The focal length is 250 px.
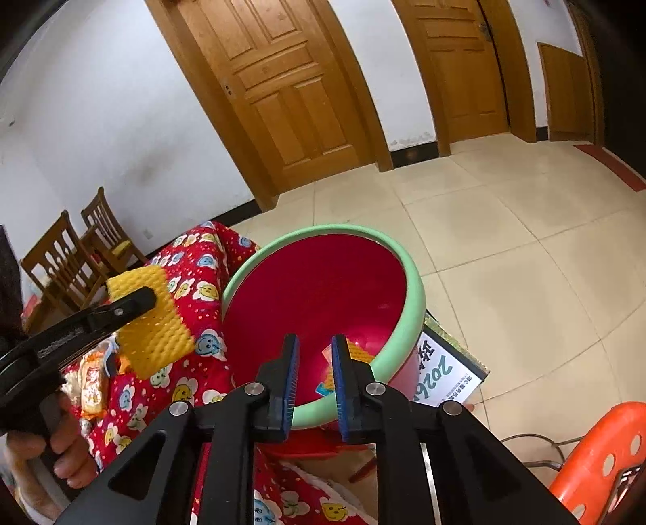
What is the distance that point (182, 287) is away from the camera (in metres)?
0.304

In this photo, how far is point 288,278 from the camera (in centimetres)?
35.9

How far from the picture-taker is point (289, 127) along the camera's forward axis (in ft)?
4.972

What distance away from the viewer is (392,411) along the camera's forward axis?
0.219ft

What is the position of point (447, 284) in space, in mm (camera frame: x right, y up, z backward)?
(453, -29, -787)

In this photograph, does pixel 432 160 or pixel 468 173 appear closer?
pixel 468 173

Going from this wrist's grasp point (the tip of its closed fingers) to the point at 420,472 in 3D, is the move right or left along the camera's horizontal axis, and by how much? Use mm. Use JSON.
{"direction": "right", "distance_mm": 24}

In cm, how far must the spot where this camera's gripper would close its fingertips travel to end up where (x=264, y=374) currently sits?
4.6

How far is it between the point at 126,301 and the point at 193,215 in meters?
1.910

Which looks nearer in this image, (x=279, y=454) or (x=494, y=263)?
(x=279, y=454)

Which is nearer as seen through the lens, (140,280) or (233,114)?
(140,280)

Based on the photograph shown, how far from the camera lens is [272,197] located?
1765 millimetres

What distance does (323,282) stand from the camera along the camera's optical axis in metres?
0.368

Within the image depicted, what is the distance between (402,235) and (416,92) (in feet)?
3.210

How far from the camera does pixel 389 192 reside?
52.29 inches

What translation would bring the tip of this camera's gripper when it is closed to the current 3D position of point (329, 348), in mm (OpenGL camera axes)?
(20, -89, -295)

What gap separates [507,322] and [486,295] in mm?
127

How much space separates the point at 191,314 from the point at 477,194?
4.366 ft

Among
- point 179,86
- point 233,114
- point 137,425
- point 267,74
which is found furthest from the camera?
point 233,114

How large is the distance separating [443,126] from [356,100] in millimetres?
591

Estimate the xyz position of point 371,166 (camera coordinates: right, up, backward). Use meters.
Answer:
(0.388, 0.798, -1.656)

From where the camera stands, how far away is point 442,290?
780 mm

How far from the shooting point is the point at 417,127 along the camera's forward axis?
1.304m

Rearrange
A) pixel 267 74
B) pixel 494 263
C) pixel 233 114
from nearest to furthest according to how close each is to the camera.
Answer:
pixel 494 263 < pixel 267 74 < pixel 233 114

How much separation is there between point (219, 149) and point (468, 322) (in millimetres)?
1674

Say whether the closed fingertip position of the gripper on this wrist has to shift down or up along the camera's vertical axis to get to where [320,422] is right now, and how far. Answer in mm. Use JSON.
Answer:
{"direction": "down", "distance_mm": 68}

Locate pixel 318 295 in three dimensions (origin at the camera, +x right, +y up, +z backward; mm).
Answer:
(1, -29, -383)
